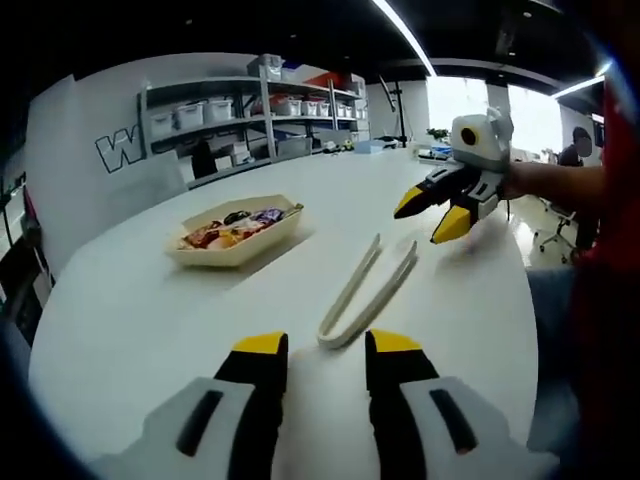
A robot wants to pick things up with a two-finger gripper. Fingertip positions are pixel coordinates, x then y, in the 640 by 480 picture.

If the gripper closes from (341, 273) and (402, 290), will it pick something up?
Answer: Yes

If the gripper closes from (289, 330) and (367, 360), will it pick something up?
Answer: No

